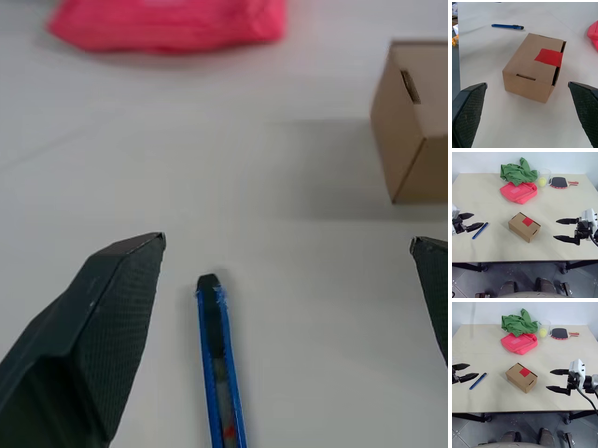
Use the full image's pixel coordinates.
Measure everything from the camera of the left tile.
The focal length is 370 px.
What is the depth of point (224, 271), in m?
0.207
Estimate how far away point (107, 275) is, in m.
0.069
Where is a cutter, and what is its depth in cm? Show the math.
Position in the image: (219, 363)
Endpoints: (202, 364), (233, 360)
Size in pixels = √((233 − 202)² + (364 − 360)²) = 31 px
True size ≈ 1.5 cm
Depth = focal length × true size / size in pixels = 370 × 1.5 / 31 = 17.9 cm
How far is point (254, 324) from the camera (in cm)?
18.9
